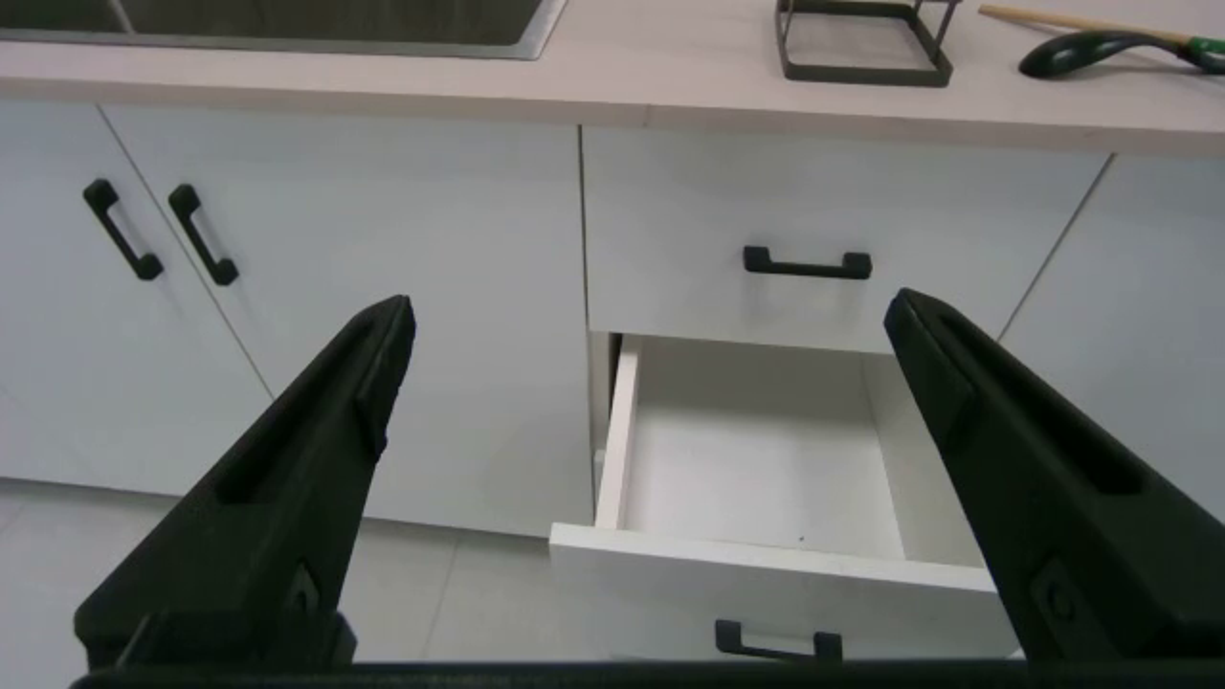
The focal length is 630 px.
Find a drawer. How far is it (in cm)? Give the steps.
Position in the image: (954, 211)
Edge pixels: (588, 229), (1047, 256)
Size in pixels = √((1047 − 588)² + (256 − 229)²) = 460 px
Physical size ≈ 37.6 cm
Distance = focal length × physical size / size in pixels = 630 × 37.6 / 460 = 51.5 cm
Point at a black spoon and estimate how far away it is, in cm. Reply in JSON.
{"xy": [1074, 50], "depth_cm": 45.5}
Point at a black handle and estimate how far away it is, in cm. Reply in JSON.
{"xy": [184, 201], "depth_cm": 54.4}
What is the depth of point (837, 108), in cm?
43.0
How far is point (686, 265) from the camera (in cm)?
54.7
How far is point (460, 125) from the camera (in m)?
0.47
